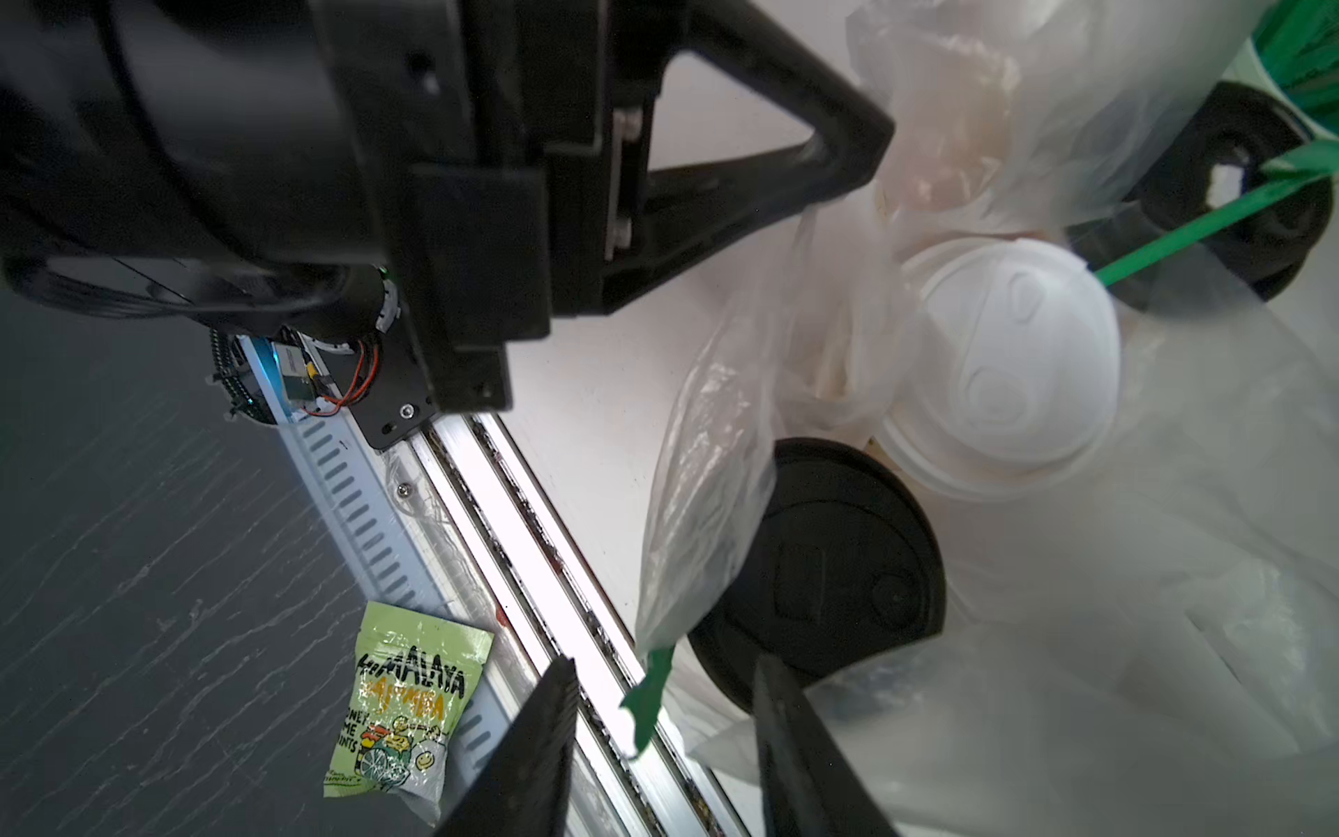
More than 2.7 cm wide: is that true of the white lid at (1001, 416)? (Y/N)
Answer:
Y
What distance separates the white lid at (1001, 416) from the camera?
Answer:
Approximately 0.15 m
